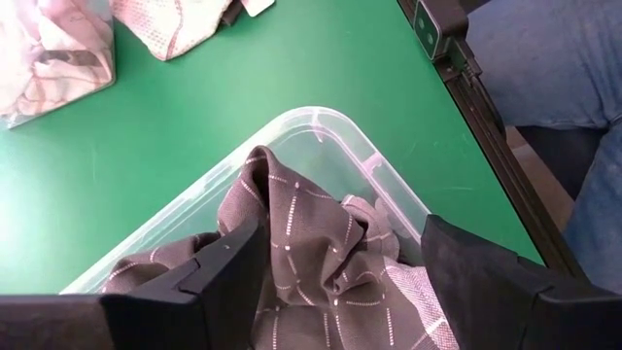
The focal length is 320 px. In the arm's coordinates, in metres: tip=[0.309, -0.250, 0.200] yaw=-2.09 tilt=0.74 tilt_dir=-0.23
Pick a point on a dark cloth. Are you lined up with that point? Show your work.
Dark cloth: at (321, 254)
Where the gripper would land if lowered straight down: (364, 254)
Offset right in the image ≈ -0.022 m
Offset up in the image ≈ 0.001 m
Image right, in the arm's axes = (cos(yaw), sin(yaw)) = (cos(-2.09), sin(-2.09)) = (-0.496, -0.868)
Image up, in the arm's axes = (-sin(yaw), cos(yaw)) = (0.868, -0.496)
Move = offset right × image right + offset up × image up = -0.022 × (-0.496, -0.868) + 0.001 × (0.868, -0.496) = (0.012, 0.019) m
New position = tip + move = (0.309, -0.250) + (0.012, 0.019) = (0.321, -0.231) m
Length of the move = √(0.012² + 0.019²) = 0.022 m
Lined up (within 0.02 m)? 0.022 ≥ 0.02, so no
